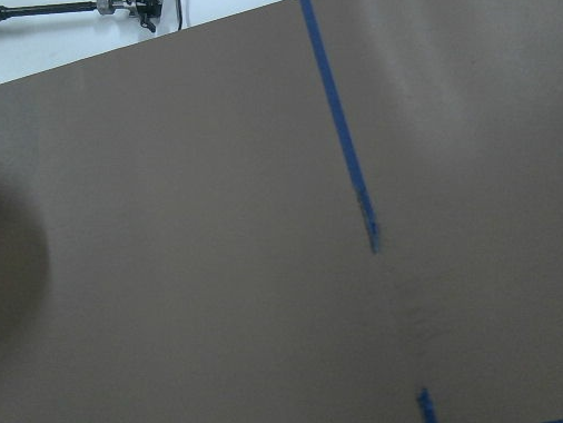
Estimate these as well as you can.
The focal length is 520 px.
Looking at this photo, what's the depth of the point at (550,151)? Answer: 41.2 cm
Depth to the point at (38,86), please. Answer: 50.7 cm
Give me the range from the camera to the point at (534,245). Answer: 39.6 cm
